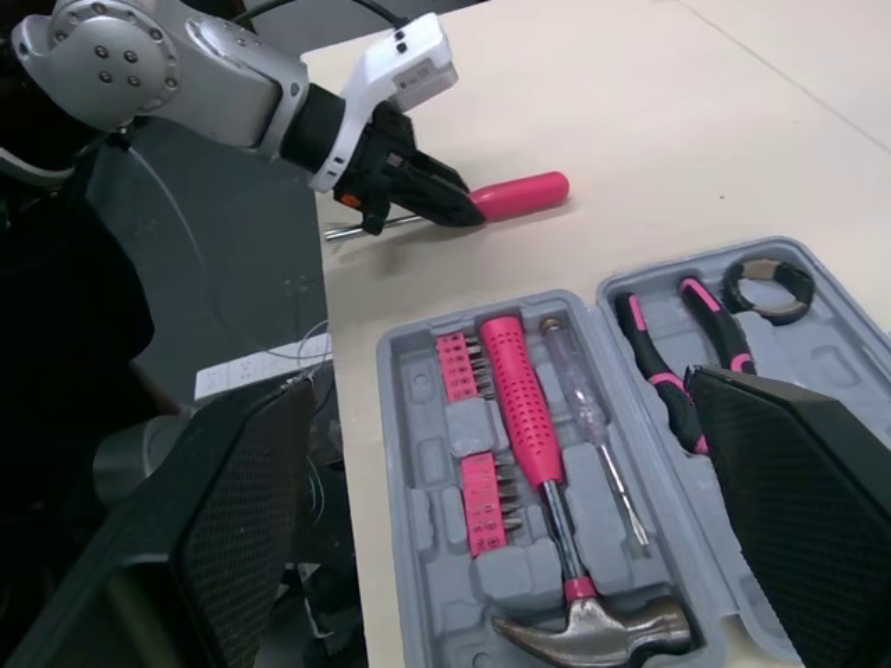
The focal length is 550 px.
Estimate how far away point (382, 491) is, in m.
0.285
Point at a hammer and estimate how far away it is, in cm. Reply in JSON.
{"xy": [599, 639], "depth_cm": 21.6}
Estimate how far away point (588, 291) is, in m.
0.342
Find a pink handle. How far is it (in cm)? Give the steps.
Position in the image: (526, 418)
Opposite edges: (502, 407), (542, 395)
Span in the image = sqrt((542 - 502)^2 + (407 - 395)^2) = 42 px
Physical span: about 2.2 cm
Depth = focal length * physical span / span in the image = 550 * 2.2 / 42 = 28.8 cm
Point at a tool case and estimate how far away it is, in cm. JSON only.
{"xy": [833, 351], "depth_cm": 27.6}
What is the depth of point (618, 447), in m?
0.265
